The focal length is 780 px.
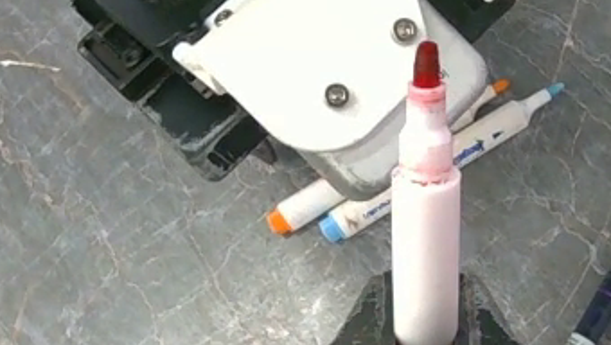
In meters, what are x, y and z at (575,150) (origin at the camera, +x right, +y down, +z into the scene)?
(0.107, -0.009, 0.296)

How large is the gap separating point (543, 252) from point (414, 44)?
0.504 feet

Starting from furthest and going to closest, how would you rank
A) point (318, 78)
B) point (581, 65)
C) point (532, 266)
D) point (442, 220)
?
point (581, 65) → point (532, 266) → point (318, 78) → point (442, 220)

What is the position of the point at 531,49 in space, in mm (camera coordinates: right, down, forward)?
(95, -52, 318)

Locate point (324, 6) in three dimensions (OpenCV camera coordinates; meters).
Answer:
(0.005, -0.034, 0.165)

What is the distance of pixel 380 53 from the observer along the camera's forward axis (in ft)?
0.528

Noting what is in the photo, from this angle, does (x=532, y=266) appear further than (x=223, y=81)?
Yes

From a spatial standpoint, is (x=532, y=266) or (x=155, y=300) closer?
(x=532, y=266)

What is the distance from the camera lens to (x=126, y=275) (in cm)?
34.0

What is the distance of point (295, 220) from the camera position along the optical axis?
315 mm

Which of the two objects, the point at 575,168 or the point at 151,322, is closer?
the point at 575,168

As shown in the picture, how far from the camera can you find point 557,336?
273mm

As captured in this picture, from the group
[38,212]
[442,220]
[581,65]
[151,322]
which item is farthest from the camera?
[38,212]

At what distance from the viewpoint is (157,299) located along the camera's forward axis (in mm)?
332

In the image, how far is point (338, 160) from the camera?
0.544 ft

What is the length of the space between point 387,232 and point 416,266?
0.688 feet

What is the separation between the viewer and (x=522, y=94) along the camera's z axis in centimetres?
31.1

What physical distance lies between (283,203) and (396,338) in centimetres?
21.1

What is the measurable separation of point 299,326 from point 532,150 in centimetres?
11.6

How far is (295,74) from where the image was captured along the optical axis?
16.4 cm

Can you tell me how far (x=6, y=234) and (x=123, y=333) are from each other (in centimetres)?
7.7

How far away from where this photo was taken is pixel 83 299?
0.343 meters

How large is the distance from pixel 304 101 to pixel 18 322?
234mm
